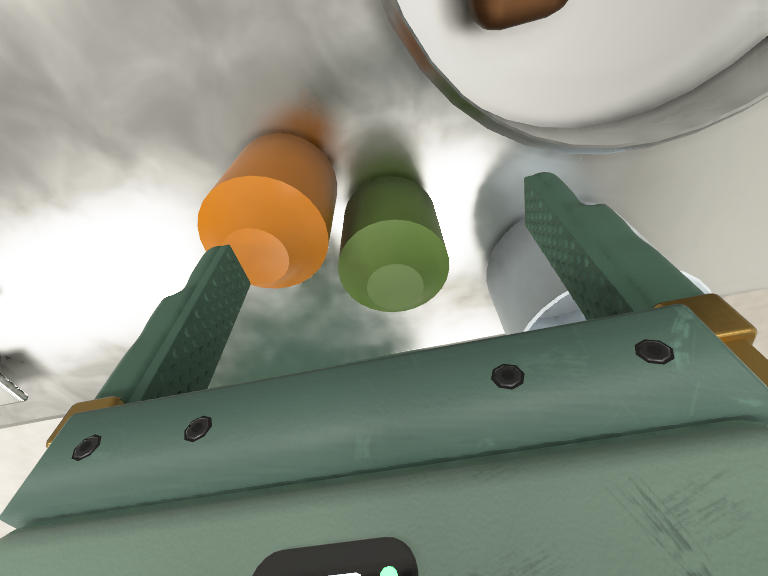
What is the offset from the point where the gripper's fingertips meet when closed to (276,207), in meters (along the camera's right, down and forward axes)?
(-0.049, -0.018, 0.040)

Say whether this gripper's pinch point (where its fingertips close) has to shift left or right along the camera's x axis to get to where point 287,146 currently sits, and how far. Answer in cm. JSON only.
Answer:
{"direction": "left", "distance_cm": 5.3}

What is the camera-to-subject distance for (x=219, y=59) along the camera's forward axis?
0.725 ft

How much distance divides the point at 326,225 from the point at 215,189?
0.185 feet

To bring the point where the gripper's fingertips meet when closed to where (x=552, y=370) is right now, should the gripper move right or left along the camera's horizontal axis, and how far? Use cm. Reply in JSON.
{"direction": "right", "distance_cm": 2.8}

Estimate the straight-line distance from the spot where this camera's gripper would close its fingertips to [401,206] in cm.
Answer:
8.3

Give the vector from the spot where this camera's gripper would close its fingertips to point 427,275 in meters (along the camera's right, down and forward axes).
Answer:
(0.027, 0.014, 0.070)

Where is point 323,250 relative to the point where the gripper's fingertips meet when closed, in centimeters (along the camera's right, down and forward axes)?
(-3.0, 0.0, 6.3)

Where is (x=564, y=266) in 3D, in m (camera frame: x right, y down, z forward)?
(0.052, -0.006, 0.114)

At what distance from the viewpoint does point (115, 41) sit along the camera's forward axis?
0.705 ft

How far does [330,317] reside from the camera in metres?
0.338

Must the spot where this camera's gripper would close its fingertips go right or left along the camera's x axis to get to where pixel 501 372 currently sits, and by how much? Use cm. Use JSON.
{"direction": "right", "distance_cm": 2.1}

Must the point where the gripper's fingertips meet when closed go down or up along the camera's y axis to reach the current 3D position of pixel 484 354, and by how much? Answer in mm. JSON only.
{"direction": "down", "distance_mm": 31}

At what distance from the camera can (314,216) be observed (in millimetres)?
201

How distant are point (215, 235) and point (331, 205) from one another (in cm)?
6.8

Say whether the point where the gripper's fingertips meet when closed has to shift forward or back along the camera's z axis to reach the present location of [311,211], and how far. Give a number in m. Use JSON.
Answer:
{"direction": "forward", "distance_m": 0.048}

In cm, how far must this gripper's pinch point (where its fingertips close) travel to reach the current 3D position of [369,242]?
6.6

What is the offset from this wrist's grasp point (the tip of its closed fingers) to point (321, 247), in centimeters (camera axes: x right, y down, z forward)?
(-3.1, -0.1, 6.1)

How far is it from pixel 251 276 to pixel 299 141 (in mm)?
94

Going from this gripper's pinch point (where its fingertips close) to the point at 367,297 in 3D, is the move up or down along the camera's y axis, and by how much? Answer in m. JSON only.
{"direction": "down", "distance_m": 0.026}
